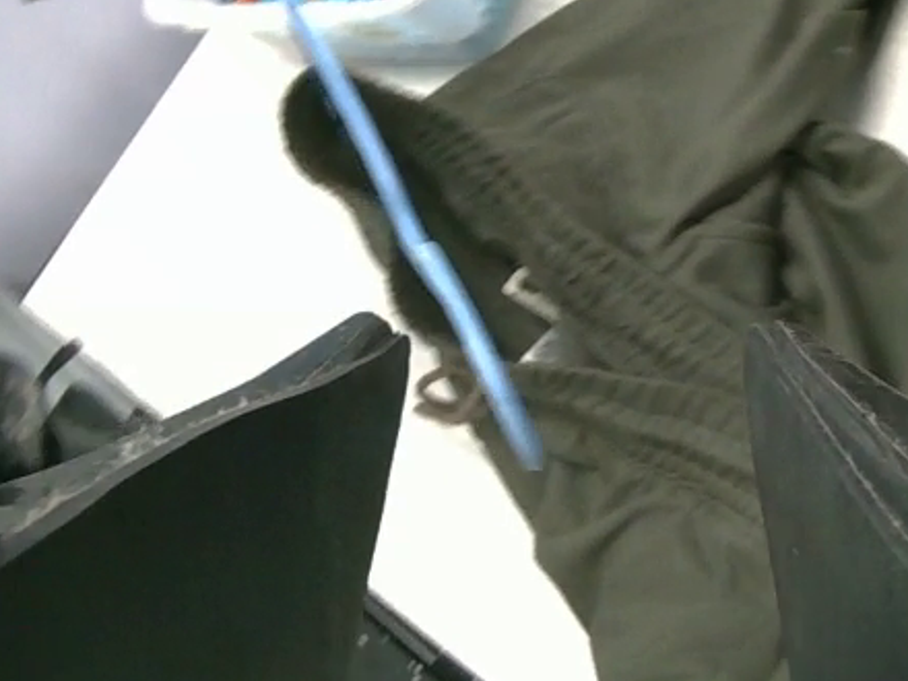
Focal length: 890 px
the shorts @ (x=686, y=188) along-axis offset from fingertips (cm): 20.0
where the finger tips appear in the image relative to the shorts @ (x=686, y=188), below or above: below
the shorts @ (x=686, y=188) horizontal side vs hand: right
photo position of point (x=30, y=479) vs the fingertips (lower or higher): lower
